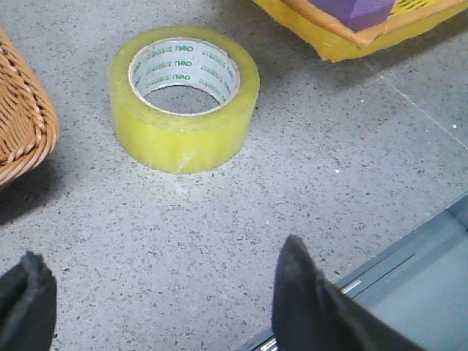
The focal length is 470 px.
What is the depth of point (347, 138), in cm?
37.8
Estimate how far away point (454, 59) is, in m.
0.438
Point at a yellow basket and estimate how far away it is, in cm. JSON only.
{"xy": [299, 16], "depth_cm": 37.4}
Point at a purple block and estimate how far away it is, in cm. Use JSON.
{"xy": [360, 3], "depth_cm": 38.3}
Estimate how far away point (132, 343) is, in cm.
27.9
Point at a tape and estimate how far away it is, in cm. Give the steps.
Location: (195, 57)
Edges: (184, 27), (184, 173)
Size in the image = 173 - 27 = 146 px
Physical size ≈ 11.9 cm
Distance = focal length * physical size / size in the image = 470 * 11.9 / 146 = 38.3 cm
